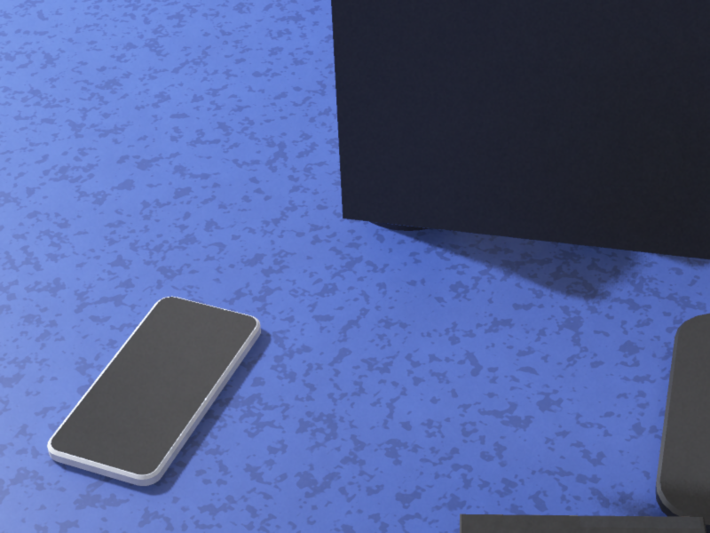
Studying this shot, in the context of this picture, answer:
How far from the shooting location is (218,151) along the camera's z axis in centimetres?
115.9

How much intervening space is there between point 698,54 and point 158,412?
365 millimetres

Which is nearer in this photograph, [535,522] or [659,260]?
[535,522]

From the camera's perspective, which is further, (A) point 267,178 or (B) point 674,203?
(A) point 267,178

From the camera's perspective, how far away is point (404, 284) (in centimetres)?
103.8

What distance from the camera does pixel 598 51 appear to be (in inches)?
31.43

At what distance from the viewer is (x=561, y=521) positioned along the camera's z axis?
783 mm

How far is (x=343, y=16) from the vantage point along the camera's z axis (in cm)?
81.9

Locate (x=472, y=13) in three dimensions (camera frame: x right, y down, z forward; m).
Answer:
(0.056, -0.121, 0.801)

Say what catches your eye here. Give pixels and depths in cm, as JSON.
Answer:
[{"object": "phone", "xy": [154, 391], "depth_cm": 95.9}]

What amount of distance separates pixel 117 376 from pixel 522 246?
27.3cm

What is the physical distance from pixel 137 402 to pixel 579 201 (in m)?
0.281

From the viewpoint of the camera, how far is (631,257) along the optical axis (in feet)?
3.448

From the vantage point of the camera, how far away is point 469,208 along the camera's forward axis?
0.875m

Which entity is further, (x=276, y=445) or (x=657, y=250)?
(x=276, y=445)

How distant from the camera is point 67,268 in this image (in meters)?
1.064

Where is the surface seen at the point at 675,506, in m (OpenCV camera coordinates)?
(0.168, 0.126, 0.873)

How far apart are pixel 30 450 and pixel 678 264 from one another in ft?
1.354
